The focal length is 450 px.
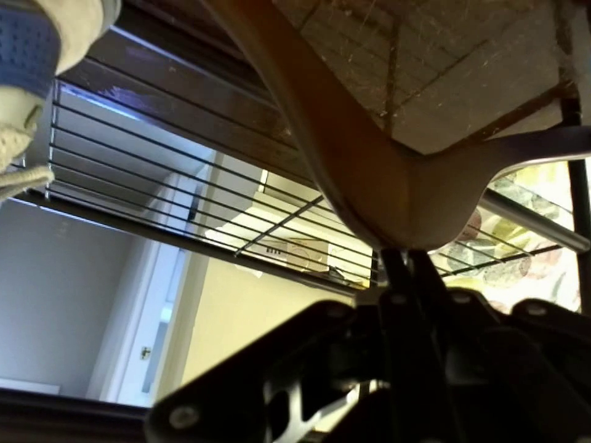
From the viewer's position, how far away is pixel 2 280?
2662 millimetres

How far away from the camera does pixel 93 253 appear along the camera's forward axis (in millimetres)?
2868

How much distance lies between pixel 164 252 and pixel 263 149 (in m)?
2.163

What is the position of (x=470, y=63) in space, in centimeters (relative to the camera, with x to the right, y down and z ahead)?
(14.9, -13.5, 37.6)

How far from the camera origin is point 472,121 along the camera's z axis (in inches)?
17.57

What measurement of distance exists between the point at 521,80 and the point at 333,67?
0.166 meters

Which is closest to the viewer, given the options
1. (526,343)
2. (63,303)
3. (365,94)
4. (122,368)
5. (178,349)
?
(526,343)

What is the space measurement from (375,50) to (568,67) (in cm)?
16.1

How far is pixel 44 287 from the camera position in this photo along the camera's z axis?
2722 mm

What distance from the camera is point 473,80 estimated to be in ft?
1.295

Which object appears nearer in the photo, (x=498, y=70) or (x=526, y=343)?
(x=526, y=343)

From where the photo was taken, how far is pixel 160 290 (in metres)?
2.507

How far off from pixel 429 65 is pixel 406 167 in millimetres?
246

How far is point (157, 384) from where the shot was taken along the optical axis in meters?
1.422

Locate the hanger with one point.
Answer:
[380,191]

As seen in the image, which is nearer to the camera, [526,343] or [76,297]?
[526,343]

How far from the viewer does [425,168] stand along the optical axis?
18.6 cm

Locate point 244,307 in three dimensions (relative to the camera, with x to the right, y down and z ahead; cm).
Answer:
(-15.3, 26.1, 137.1)
